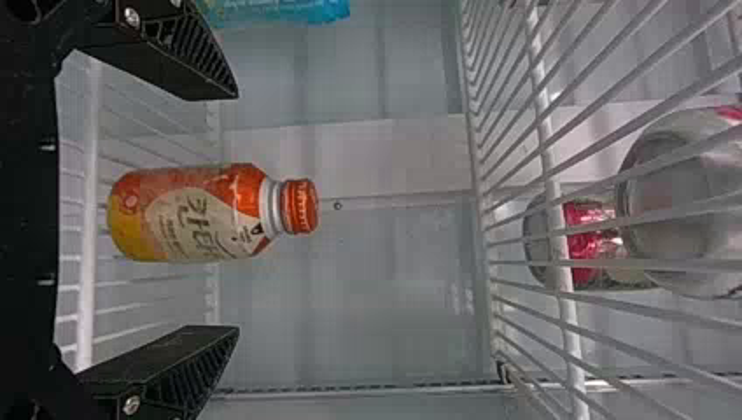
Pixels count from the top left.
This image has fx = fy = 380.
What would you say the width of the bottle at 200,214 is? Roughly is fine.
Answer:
I'd estimate 6 cm.
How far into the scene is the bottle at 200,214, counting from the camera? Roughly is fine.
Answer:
Approximately 23 cm.
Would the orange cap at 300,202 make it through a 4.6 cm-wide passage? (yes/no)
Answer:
yes
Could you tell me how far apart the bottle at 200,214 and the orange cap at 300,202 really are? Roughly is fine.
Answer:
It comes to 6 cm.
